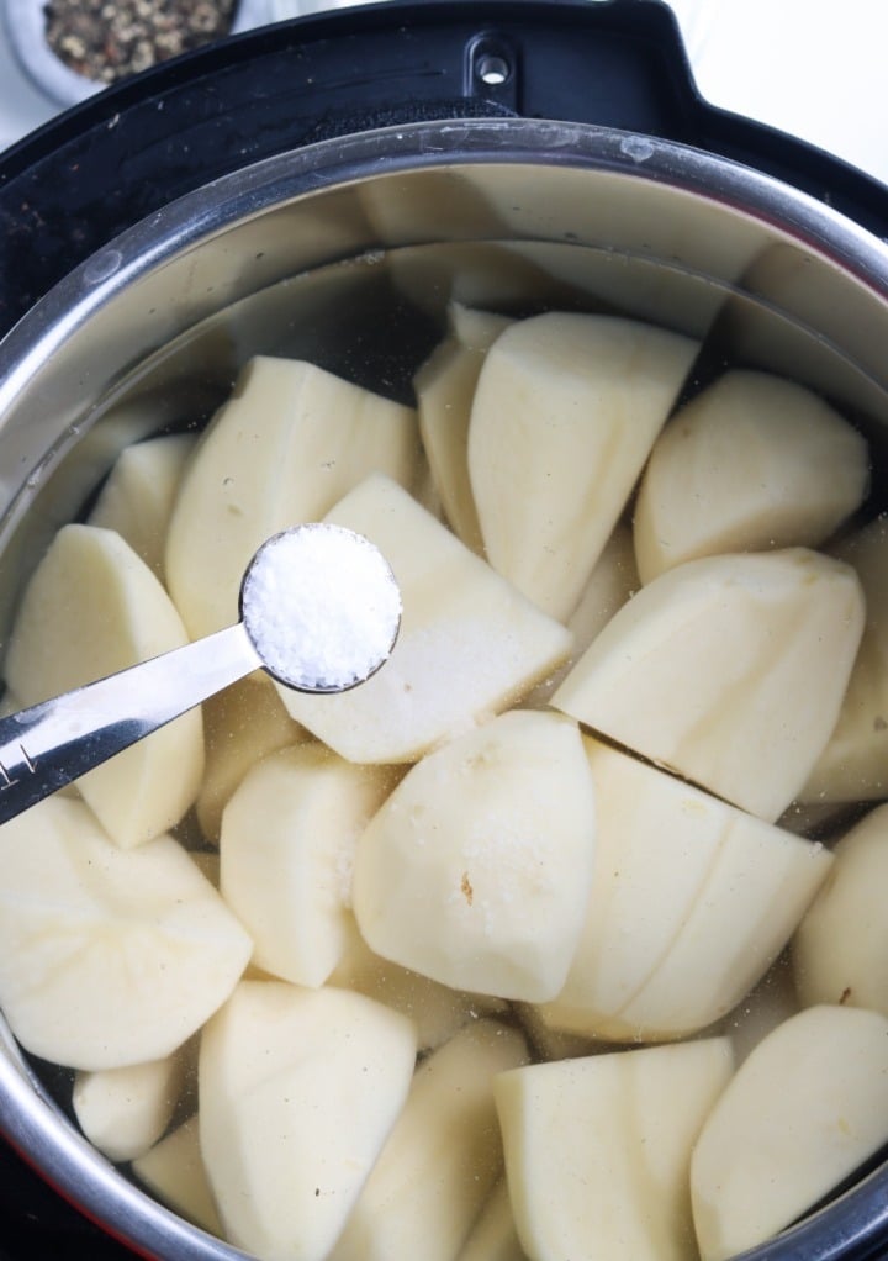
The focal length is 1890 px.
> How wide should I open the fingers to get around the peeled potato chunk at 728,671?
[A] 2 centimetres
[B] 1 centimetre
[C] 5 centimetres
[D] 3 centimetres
[C]
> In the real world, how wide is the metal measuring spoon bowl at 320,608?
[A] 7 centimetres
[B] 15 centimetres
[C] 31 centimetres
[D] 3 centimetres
[D]
